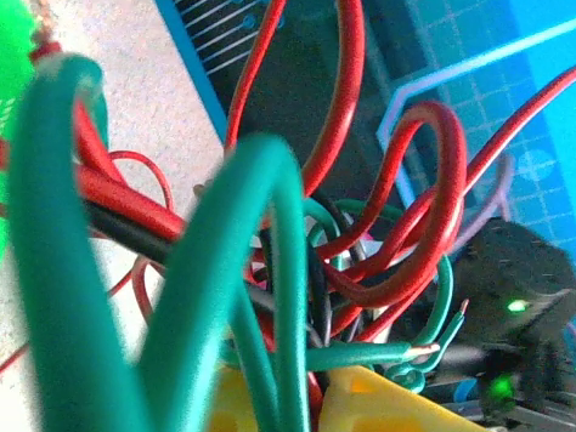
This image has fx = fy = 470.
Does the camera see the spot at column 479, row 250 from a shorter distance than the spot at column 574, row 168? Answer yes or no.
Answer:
Yes.
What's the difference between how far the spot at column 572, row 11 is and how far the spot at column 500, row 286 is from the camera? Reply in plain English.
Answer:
Relative to the spot at column 500, row 286, the spot at column 572, row 11 is further back by 11.0 in.
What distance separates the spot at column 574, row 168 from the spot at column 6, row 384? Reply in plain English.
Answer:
The straight-line distance between the spot at column 574, row 168 and the spot at column 6, row 384 is 25.7 in.
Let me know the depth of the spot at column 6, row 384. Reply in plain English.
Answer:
Judging by eye, the spot at column 6, row 384 is 13.1 in from the camera.
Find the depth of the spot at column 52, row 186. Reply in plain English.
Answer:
The spot at column 52, row 186 lies at roughly 1.4 in from the camera.
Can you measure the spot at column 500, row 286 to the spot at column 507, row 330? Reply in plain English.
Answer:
As the crow flies, the spot at column 500, row 286 to the spot at column 507, row 330 is 1.3 in.
